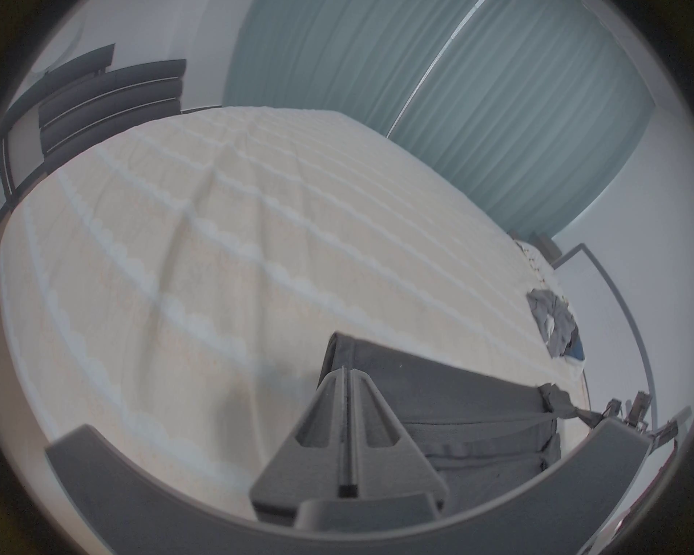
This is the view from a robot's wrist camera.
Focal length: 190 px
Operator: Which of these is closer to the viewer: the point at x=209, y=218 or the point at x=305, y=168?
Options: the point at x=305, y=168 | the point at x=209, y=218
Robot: the point at x=209, y=218
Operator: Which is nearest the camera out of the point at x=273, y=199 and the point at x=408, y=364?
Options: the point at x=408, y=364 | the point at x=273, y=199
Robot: the point at x=408, y=364
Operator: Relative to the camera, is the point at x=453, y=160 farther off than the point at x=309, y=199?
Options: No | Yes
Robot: Yes
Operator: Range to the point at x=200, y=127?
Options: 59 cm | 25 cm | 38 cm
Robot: 25 cm
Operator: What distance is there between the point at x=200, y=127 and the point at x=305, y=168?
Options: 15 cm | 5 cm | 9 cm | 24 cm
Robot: 24 cm
